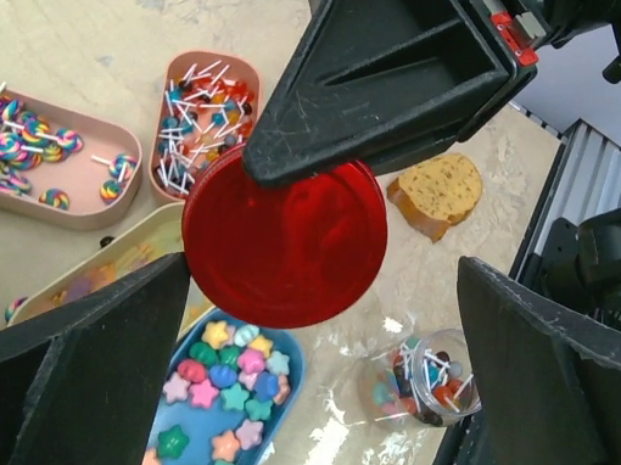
1. Would the blue tray seen at (202, 424) sit on the left once the photo is rotated through 180 degrees?
no
2. Does the left half of the photo contain more or less of the blue tray seen at (202, 424) than the right half?
more
3. Which side edge, left or right, could the beige tray seen at (78, 177) reach only after the longer sideways trip?
right
